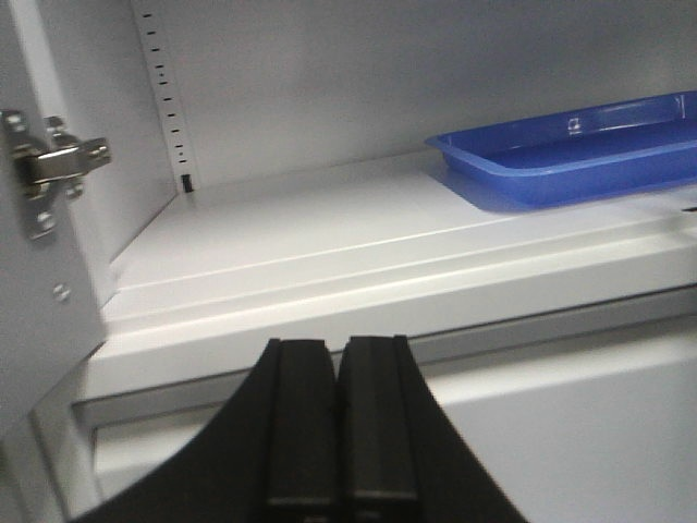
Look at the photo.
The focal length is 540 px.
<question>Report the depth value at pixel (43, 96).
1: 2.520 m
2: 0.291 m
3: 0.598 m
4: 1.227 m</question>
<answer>2</answer>
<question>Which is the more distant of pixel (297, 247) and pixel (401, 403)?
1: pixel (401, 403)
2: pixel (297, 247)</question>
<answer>2</answer>
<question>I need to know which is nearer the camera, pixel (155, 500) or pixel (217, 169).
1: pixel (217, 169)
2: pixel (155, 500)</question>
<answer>2</answer>
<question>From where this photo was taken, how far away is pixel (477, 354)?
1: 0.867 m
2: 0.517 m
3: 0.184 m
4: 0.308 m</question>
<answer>4</answer>
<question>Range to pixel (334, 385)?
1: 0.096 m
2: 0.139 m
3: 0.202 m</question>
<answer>1</answer>
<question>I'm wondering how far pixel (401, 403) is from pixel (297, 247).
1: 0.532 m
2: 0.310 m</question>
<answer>2</answer>
